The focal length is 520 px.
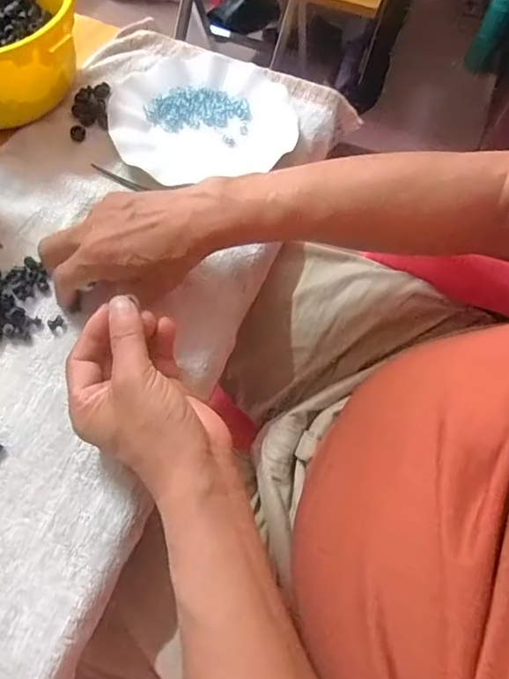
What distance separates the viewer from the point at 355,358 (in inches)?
19.43

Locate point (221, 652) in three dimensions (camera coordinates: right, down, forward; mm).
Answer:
(-20, 152, 289)

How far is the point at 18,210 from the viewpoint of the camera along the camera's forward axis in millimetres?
449

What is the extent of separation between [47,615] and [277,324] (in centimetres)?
30.8

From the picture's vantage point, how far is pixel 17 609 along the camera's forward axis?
335mm

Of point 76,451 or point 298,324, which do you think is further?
point 298,324

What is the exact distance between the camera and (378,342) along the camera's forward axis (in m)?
0.490

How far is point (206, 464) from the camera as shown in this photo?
12.36 inches

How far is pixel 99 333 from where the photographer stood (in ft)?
1.158

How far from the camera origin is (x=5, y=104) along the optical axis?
1.458 ft

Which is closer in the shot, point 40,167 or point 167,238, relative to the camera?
point 167,238

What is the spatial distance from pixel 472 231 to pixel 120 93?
1.184 feet

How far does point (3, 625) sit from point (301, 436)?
24.3cm

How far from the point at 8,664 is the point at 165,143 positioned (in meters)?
0.430

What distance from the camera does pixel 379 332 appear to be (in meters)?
0.488

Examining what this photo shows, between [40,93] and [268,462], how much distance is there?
15.51 inches

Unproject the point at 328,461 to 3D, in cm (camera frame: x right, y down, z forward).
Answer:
(4.6, 7.7, 37.4)

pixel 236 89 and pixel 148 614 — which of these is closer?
pixel 148 614

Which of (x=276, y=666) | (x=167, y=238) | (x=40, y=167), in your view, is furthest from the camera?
(x=40, y=167)

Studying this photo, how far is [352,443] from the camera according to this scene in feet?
1.173

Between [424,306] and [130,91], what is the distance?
14.21 inches

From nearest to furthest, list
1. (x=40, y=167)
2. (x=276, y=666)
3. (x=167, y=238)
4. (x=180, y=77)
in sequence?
(x=276, y=666)
(x=167, y=238)
(x=40, y=167)
(x=180, y=77)

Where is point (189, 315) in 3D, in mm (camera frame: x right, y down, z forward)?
(-57, -24, 437)
